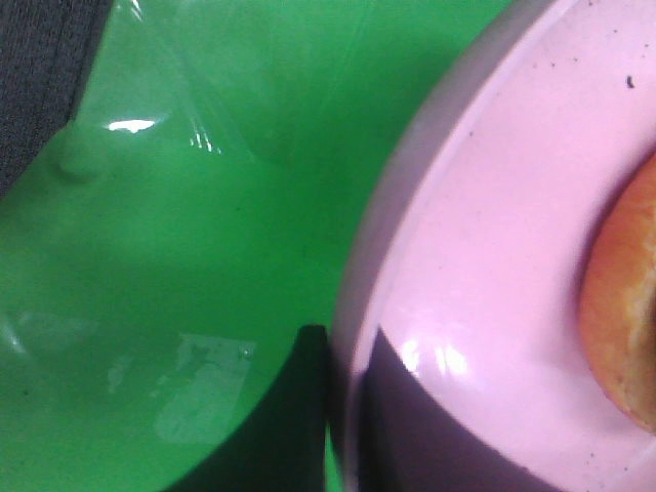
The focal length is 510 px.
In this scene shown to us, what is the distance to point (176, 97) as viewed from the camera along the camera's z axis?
0.19 meters

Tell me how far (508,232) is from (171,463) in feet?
0.72

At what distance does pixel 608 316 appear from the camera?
13.8 centimetres

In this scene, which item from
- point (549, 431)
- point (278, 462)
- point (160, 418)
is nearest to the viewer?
point (278, 462)

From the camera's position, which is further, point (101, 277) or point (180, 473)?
point (180, 473)

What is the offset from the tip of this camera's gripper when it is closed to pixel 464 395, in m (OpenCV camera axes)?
(0.036, 0.013, 0.016)

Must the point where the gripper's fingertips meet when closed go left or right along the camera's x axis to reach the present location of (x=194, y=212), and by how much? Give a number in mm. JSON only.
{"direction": "left", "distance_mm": 56}

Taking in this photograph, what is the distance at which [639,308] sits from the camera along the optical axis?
13.1cm

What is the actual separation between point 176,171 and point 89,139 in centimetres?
3.3

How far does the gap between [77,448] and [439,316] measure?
0.633ft

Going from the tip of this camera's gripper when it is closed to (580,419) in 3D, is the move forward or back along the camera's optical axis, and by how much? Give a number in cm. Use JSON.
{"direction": "forward", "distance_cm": 3.4}

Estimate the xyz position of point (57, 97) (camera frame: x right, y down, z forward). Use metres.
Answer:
(-0.093, -0.045, 0.178)

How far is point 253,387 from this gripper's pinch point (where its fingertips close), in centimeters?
16.2

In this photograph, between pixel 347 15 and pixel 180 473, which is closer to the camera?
pixel 347 15

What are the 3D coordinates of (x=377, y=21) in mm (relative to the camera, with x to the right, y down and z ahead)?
(21, -88, 219)

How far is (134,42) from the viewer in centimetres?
18.1

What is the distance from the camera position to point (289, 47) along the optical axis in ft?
0.68

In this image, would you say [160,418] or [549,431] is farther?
[160,418]

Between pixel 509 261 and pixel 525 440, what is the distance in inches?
2.18

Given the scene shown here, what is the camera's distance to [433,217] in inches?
4.47

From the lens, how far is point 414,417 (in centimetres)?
7.9

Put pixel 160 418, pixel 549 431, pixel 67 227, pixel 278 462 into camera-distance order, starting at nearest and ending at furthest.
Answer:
pixel 278 462 < pixel 549 431 < pixel 67 227 < pixel 160 418

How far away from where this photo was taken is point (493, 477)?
64mm

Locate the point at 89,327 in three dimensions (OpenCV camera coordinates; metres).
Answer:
(-0.098, 0.041, 0.212)

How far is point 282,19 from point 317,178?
0.228 feet

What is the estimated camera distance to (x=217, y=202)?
0.22m

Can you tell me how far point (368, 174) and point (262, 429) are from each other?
7.24 inches
